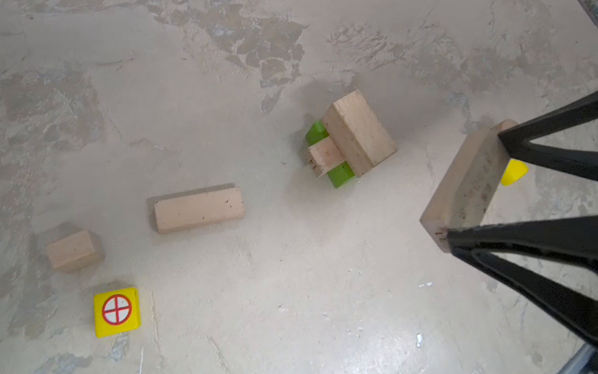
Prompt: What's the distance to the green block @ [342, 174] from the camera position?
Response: approx. 12.4 inches

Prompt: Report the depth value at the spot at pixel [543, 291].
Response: approx. 6.1 inches

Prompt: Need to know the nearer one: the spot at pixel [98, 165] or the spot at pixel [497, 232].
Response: the spot at pixel [497, 232]

